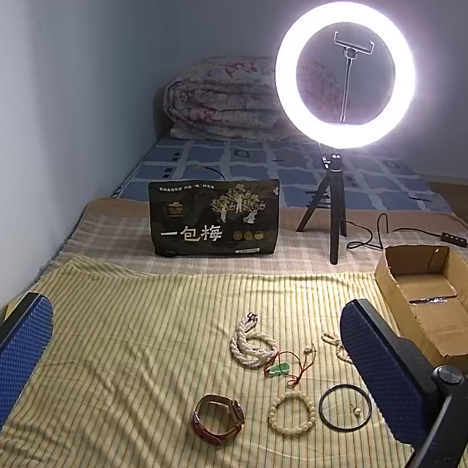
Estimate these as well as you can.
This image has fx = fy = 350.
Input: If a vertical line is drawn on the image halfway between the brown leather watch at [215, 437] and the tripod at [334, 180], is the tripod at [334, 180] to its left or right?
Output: right
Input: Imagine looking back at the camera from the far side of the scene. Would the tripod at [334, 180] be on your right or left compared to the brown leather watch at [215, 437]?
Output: left
